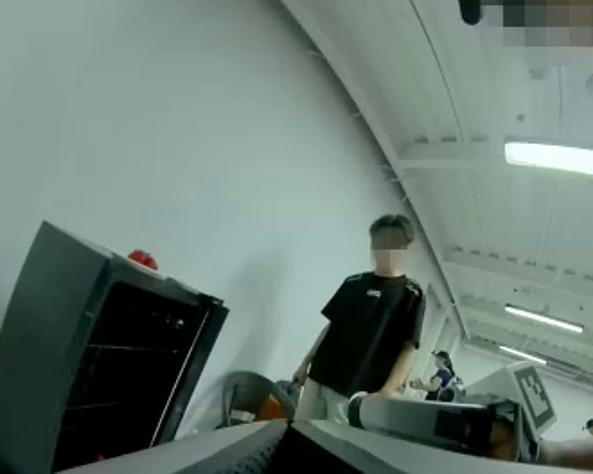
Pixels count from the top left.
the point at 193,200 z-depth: 4 ft.
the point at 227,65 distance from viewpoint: 4 ft.
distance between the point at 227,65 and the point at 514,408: 6 ft.
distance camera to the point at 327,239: 7 ft.
